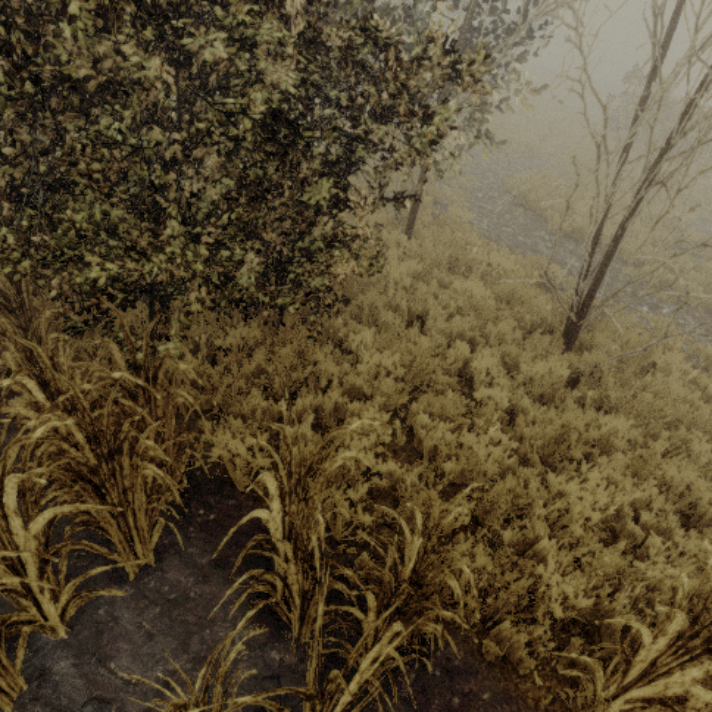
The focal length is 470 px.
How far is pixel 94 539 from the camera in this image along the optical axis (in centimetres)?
379

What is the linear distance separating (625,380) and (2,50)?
706 cm

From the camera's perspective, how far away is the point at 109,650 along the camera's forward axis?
3.18 meters

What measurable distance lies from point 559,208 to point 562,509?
34.9ft

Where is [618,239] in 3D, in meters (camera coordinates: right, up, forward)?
(3.15, 1.39, 5.53)

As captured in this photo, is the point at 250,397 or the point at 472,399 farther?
the point at 472,399

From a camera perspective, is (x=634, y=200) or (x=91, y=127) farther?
(x=634, y=200)

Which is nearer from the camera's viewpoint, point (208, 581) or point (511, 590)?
point (511, 590)

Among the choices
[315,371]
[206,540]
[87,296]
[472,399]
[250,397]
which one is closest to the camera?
[206,540]

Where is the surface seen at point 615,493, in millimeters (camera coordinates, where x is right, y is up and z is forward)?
(2637, -1396, 4545)

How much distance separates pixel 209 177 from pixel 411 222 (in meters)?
4.39

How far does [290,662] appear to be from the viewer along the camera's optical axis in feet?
10.6

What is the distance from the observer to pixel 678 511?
474cm

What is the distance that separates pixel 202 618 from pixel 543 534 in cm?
286

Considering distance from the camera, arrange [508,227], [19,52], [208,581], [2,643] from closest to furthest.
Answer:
[2,643] < [19,52] < [208,581] < [508,227]

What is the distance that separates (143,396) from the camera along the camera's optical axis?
135 inches

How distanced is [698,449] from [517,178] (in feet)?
37.0

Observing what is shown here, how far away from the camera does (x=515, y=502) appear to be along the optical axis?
13.7 ft

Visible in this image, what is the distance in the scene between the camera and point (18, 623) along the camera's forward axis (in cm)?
285

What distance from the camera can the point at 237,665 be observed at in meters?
3.20

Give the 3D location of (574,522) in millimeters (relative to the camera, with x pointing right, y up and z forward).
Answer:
(1938, -1480, 3976)

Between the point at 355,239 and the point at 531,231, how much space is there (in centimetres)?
768

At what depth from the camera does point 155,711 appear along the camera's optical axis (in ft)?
9.66
